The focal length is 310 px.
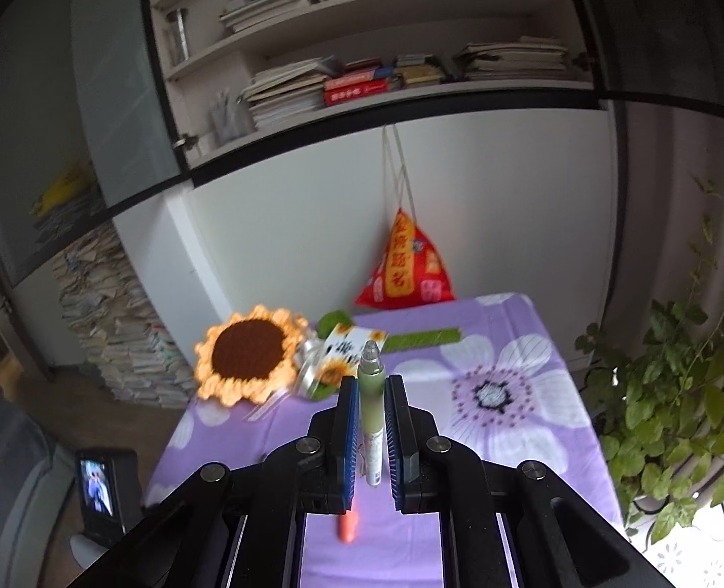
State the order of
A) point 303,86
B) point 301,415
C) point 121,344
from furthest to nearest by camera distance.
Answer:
1. point 121,344
2. point 303,86
3. point 301,415

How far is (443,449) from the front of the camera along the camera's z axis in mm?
74

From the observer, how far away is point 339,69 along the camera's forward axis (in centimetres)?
63.3

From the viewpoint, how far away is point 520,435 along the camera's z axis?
285mm

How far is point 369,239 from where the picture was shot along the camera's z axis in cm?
69.7

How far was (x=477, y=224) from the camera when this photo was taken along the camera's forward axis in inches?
25.74

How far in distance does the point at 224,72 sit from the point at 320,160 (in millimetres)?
378

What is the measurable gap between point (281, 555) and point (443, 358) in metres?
0.401

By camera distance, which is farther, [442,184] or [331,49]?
[331,49]

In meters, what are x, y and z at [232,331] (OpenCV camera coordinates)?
(-0.210, 0.060, 0.474)

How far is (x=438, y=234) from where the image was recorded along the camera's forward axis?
2.217 ft

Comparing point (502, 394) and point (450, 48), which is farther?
point (450, 48)

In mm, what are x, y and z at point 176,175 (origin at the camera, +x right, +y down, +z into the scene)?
(-445, -286, 617)

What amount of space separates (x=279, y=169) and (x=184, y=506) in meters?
0.677

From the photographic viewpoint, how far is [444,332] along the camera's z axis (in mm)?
440

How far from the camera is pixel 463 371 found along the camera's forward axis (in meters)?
0.389

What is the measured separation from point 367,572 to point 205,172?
817 millimetres

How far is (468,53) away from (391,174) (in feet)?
1.321

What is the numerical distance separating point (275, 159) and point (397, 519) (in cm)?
67.3

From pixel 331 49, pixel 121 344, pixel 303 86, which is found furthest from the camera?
pixel 121 344

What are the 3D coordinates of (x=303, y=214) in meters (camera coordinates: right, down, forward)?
(-0.131, -0.179, 0.679)

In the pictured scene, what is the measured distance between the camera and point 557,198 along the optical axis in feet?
1.950

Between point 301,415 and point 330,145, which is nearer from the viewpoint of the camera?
point 301,415
